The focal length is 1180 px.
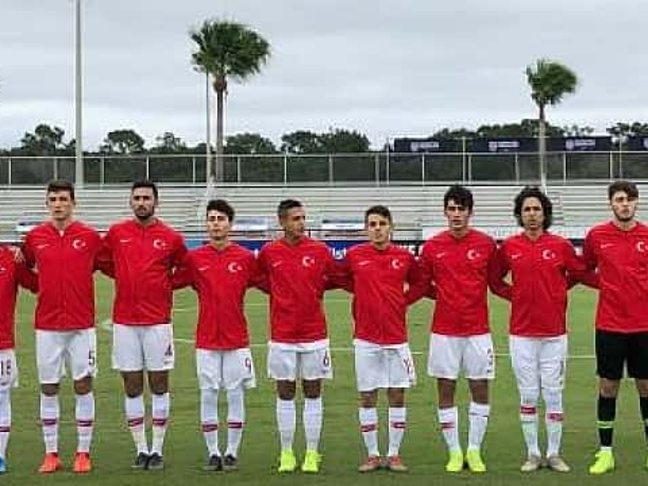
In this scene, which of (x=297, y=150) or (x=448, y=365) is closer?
(x=448, y=365)

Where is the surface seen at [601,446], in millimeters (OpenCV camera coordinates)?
(2260, 1655, 9659)

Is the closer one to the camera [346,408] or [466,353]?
[466,353]

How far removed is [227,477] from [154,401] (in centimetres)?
93

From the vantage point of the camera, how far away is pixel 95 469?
9.64 meters

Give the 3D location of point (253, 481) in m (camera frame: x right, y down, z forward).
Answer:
(-0.55, 1.85, 9.15)

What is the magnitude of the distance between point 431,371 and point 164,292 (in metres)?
2.29

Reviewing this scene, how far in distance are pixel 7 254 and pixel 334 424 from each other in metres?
3.80

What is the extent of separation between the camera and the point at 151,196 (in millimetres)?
9836

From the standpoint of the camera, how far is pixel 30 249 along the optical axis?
980 centimetres

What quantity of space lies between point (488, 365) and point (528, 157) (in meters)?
41.1

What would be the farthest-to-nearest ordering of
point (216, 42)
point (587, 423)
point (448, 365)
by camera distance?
point (216, 42), point (587, 423), point (448, 365)

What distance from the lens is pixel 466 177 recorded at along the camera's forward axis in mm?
50385

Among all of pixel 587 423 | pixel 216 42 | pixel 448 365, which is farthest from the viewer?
pixel 216 42

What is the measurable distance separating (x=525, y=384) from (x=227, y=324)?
248 centimetres

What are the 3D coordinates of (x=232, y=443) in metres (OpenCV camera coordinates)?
(-0.75, 1.65, 9.73)

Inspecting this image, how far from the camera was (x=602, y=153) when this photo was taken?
49.8 metres

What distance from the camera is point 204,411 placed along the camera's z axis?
31.9 ft

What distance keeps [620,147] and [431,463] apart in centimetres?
4877

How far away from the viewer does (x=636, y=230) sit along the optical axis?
965cm

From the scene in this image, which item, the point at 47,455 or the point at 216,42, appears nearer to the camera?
the point at 47,455

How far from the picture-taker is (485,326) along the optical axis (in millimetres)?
9664

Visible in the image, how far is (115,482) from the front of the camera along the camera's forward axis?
9099 mm
